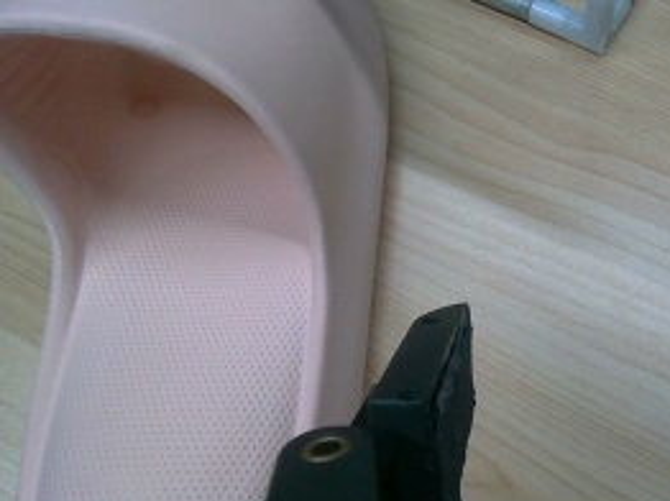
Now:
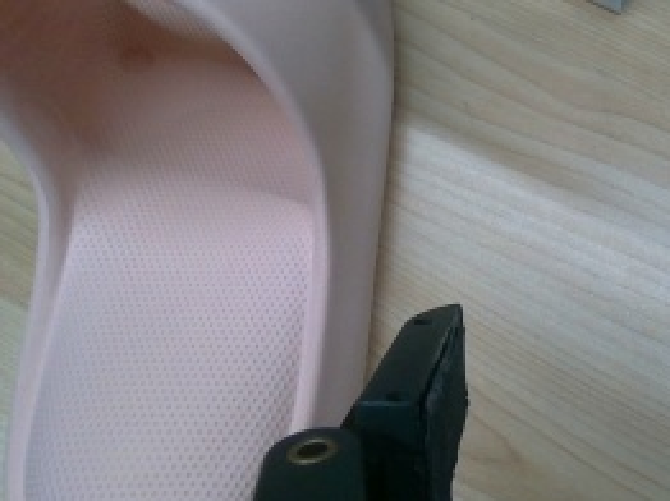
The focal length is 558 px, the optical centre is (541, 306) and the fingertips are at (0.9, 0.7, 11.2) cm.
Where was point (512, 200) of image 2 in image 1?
[502, 235]
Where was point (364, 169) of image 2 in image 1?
[359, 209]
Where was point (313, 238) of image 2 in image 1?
[311, 275]
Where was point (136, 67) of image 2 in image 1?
[144, 115]
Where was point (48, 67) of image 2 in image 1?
[63, 118]
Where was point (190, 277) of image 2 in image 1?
[195, 312]
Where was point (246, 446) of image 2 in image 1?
[250, 460]
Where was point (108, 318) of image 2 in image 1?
[118, 351]
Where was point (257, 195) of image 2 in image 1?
[257, 235]
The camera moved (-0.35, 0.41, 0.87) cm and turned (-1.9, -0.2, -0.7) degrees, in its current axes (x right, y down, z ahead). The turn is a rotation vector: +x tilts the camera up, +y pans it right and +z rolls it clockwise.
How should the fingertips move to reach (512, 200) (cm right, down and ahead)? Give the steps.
Same point in image 1: (502, 235)
Lens distortion: small
With the camera's turn undone = (502, 235) rotated by (1.9, 0.2, 0.7) degrees = (505, 216)
Parallax in y = 216 - 200 = 16 px
Pixels from centre = 216 - 306 = -90 px
Depth = (focal length * move down - pixels from centre * move ahead) / parallax = (558 * 0.41 - (-90) * 0.87) / 16 = (228.78 - (-78.3)) / 16 = 307.08 / 16 = 19.2 cm
Right of the camera = (x - centre x) * depth / focal length = (512 - 541) * 19.2 / 558 = -1.0 cm
Down from the camera = (y - centre y) * depth / focal length = (200 - 306) * 19.2 / 558 = -3.6 cm
From the fingertips = (right, down, depth) - fingertips = (-1.0, -3.6, 19.2) - (0.9, 0.7, 11.2) = (-1.9, -4.3, 8.0) cm
Is that point where the fingertips would close? no
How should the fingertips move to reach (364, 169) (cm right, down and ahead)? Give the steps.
Same point in image 1: (359, 209)
Lens distortion: small
With the camera's turn undone = (359, 209) rotated by (1.9, 0.2, 0.7) degrees = (361, 188)
Parallax in y = 188 - 169 = 19 px
Pixels from centre = 188 - 306 = -118 px
Depth = (focal length * move down - pixels from centre * move ahead) / parallax = (558 * 0.41 - (-118) * 0.87) / 19 = (228.78 - (-102.66)) / 19 = 331.44 / 19 = 17.4 cm
Right of the camera = (x - centre x) * depth / focal length = (364 - 541) * 17.4 / 558 = -5.5 cm
Down from the camera = (y - centre y) * depth / focal length = (169 - 306) * 17.4 / 558 = -4.3 cm
From the fingertips = (right, down, depth) - fingertips = (-5.5, -4.3, 17.4) - (0.9, 0.7, 11.2) = (-6.4, -5.0, 6.2) cm
Is that point where the fingertips would close? no
